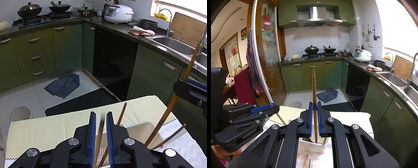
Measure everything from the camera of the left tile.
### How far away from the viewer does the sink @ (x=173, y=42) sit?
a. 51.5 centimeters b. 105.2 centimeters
b

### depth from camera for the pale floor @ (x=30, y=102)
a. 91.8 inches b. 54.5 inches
b

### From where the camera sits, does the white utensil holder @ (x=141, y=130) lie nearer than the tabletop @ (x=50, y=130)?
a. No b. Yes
b

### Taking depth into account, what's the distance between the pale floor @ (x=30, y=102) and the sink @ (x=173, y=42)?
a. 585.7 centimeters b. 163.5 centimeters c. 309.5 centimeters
b

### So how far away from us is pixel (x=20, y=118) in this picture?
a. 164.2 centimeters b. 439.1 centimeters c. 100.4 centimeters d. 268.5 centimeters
c

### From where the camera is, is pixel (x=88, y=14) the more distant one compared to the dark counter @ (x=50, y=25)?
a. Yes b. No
a

